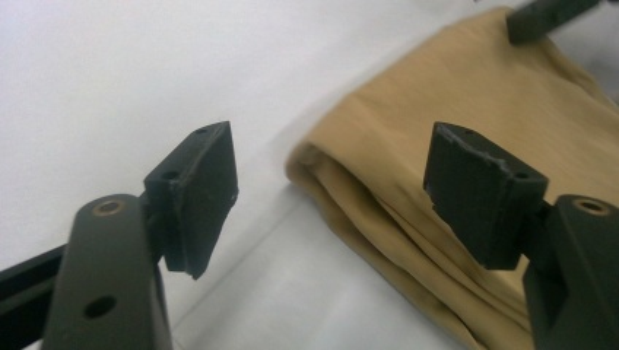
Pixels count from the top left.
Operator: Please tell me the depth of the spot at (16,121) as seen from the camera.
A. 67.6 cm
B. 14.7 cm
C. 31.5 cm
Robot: B. 14.7 cm
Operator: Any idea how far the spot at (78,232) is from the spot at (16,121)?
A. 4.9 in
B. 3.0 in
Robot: A. 4.9 in
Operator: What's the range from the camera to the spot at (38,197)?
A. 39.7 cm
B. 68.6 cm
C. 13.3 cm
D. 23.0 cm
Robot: C. 13.3 cm
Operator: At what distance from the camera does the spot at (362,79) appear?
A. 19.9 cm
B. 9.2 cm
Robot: A. 19.9 cm
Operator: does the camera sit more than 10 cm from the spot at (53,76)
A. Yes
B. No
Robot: A. Yes
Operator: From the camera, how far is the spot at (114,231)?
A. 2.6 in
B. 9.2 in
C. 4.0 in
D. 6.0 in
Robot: A. 2.6 in
